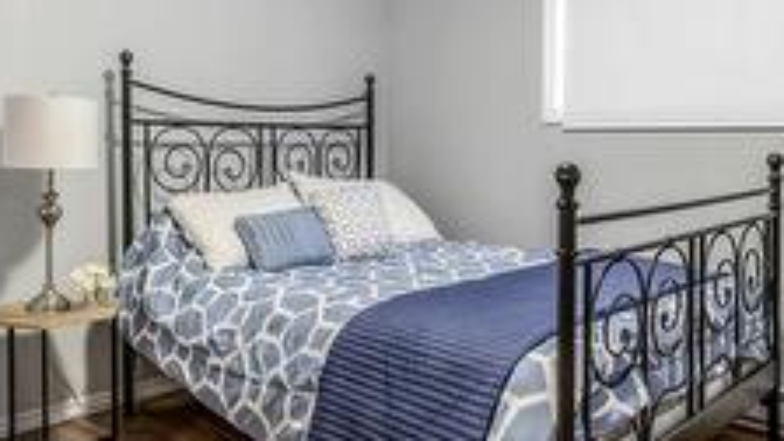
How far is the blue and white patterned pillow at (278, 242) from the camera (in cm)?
292.4
